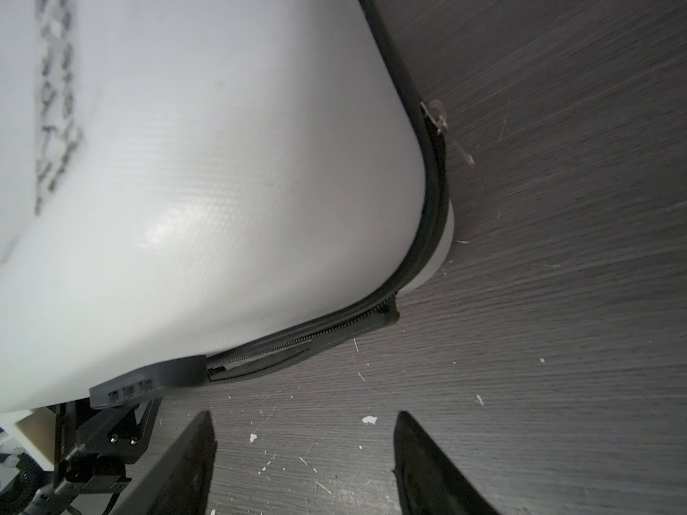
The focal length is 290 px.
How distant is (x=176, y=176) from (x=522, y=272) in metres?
0.202

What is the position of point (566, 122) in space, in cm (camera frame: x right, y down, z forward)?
(13.4, -7.7, 19.7)

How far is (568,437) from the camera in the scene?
0.575ft

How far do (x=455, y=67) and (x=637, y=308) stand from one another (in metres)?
0.186

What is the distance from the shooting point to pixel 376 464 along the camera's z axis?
22.2 cm

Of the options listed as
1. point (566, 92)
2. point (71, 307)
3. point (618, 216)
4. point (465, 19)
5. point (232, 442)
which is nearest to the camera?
point (71, 307)

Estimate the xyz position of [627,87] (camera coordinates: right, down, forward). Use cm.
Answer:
(15.7, -9.0, 18.6)

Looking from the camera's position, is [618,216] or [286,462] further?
[286,462]

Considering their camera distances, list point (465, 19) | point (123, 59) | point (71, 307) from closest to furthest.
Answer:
point (123, 59) → point (71, 307) → point (465, 19)

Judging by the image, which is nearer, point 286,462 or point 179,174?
point 179,174

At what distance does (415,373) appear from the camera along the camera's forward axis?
8.59 inches

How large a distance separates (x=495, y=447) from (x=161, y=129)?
0.230 metres

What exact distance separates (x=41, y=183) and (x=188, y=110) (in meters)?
0.043

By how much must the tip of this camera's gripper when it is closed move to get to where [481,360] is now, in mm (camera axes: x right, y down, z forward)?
(101, 11, 107)

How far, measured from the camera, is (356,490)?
22.7cm

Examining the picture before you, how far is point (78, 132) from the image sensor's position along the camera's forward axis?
0.178ft

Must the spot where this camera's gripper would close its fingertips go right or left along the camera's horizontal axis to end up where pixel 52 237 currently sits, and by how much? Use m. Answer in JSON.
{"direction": "left", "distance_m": 0.057}

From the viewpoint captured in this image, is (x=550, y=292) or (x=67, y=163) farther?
(x=550, y=292)

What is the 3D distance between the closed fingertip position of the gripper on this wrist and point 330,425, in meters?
0.173

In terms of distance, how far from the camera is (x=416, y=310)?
0.224 metres

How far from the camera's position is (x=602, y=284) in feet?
0.584

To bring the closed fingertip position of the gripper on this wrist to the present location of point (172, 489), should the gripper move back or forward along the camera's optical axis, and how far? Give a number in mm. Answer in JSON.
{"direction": "back", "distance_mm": 38}

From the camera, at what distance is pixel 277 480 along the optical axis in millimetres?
264

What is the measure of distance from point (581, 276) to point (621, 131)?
79mm

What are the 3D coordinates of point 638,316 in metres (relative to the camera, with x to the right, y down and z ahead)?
(0.149, 0.028, 0.170)

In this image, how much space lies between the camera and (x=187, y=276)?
6.9 centimetres

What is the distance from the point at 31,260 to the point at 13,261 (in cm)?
1.0
